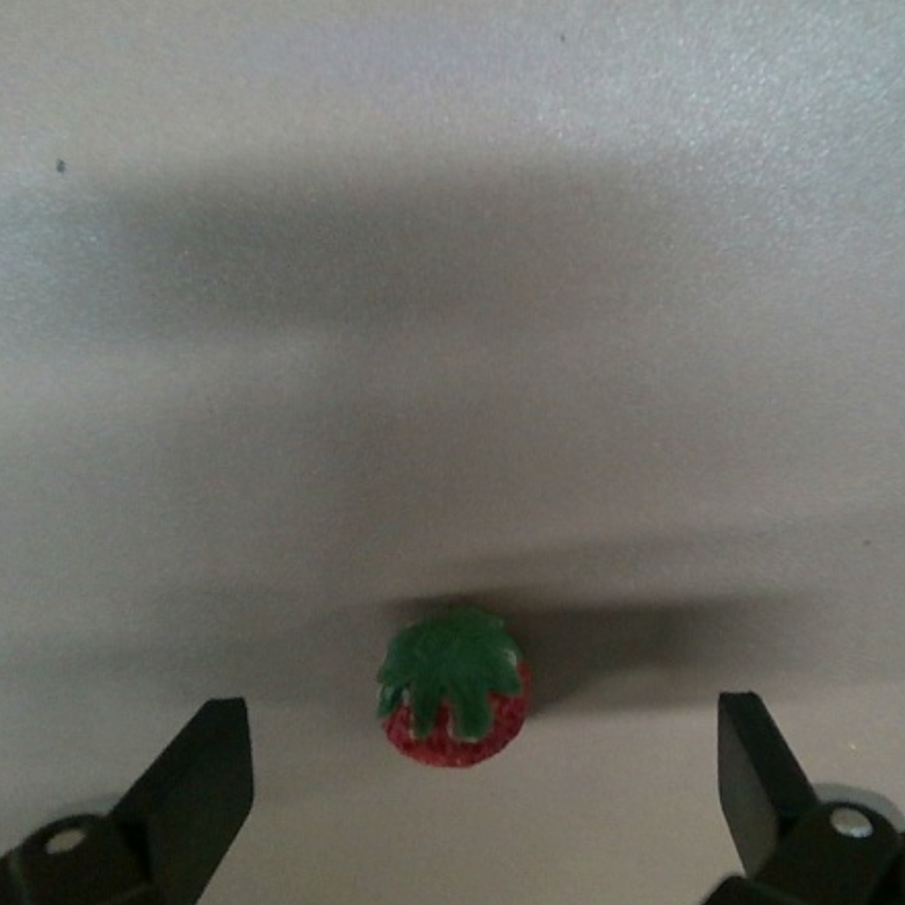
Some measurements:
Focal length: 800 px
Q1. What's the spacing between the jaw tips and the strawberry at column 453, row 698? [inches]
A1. 0.4 in.

